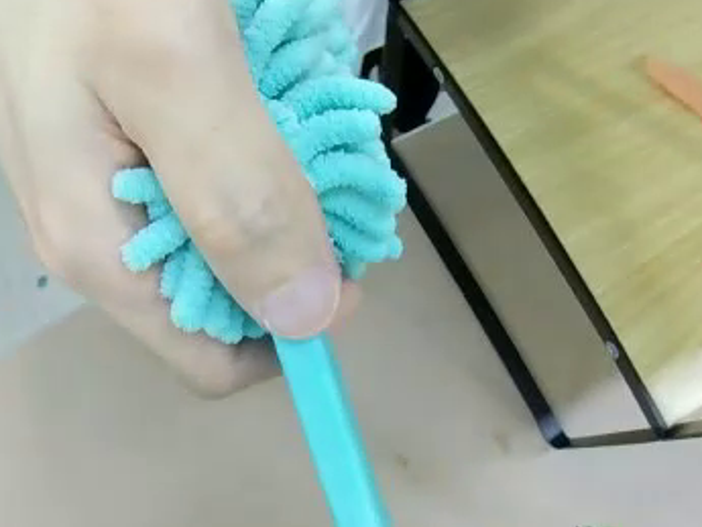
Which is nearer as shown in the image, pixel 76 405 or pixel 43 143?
pixel 43 143

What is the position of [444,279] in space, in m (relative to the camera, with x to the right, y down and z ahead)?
(0.055, 0.009, 0.431)

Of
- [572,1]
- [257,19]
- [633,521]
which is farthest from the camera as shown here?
[633,521]

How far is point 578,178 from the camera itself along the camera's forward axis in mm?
275

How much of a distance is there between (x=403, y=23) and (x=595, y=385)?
238 millimetres

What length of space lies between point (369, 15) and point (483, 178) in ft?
0.66

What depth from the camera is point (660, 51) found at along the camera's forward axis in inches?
11.46

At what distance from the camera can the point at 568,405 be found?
1.348 ft

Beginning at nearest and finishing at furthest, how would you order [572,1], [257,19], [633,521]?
[257,19]
[572,1]
[633,521]

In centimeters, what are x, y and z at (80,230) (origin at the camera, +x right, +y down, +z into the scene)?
(-4.8, -0.6, 12.6)

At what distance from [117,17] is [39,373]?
35.5 centimetres

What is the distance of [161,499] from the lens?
397 millimetres

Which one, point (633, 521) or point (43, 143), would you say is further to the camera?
point (633, 521)

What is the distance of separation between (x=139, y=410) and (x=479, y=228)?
0.23 meters

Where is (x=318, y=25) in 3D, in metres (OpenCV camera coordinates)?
(-0.006, -0.047, 0.142)

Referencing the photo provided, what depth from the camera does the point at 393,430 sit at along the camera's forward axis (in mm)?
408

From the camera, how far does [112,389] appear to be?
0.41m

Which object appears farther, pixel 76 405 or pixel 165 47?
pixel 76 405

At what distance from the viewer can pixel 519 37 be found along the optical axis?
292 mm

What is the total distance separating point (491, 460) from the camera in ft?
1.32

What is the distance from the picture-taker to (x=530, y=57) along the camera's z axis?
289mm

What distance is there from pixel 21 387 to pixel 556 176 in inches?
13.00

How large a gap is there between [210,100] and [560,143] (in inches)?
7.74
